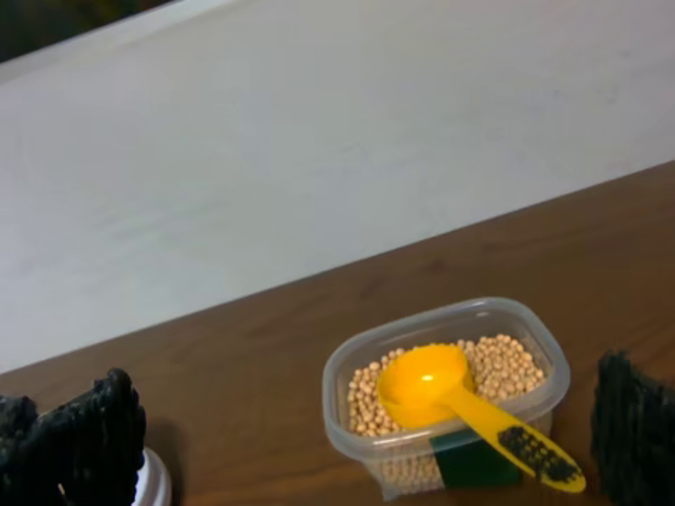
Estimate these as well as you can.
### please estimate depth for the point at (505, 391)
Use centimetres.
I'd estimate 29.2 cm.

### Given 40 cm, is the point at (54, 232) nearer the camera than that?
no

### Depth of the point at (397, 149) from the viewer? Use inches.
Its depth is about 23.3 in.

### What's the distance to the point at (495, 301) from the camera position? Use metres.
The camera is 0.343 m from the point at (495, 301).

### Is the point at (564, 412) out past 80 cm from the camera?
no

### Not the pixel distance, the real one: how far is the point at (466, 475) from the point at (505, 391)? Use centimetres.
5.9 cm or so.

